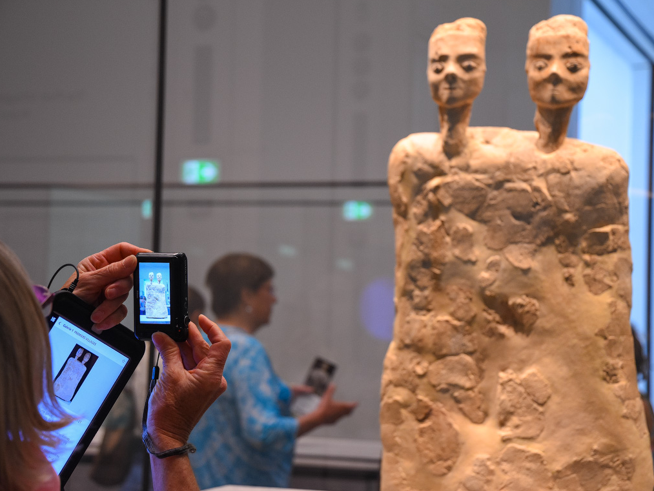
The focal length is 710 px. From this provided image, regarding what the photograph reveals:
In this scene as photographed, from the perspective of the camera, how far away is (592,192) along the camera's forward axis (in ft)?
6.90

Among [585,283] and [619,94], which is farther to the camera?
[619,94]

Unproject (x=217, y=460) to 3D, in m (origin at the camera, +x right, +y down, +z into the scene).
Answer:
(-0.44, 0.86, 2.85)

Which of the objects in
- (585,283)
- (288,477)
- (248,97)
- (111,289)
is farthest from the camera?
(248,97)

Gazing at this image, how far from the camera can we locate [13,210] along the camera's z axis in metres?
3.90

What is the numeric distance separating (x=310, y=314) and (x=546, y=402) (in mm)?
1595

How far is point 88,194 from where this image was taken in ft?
12.4

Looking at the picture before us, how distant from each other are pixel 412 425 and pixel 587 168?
93 cm

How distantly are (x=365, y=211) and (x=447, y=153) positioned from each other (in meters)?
1.31

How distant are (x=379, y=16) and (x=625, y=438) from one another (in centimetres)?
221

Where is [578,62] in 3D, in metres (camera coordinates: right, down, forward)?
(0.74, -0.54, 2.11)

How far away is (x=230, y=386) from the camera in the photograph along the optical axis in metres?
2.68

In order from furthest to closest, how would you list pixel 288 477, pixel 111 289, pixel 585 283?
1. pixel 288 477
2. pixel 585 283
3. pixel 111 289

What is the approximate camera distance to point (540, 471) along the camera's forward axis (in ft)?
6.79

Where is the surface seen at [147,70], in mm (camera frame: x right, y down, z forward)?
(-932, -907, 3712)

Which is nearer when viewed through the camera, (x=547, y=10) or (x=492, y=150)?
(x=492, y=150)

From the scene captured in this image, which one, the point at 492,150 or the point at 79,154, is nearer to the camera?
the point at 492,150

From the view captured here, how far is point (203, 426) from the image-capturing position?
111 inches

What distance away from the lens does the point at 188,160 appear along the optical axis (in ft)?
12.0

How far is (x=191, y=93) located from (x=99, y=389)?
260 centimetres

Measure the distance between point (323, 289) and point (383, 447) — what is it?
137 centimetres

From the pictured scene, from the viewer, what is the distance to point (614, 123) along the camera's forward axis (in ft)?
10.7

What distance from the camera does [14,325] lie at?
0.82m
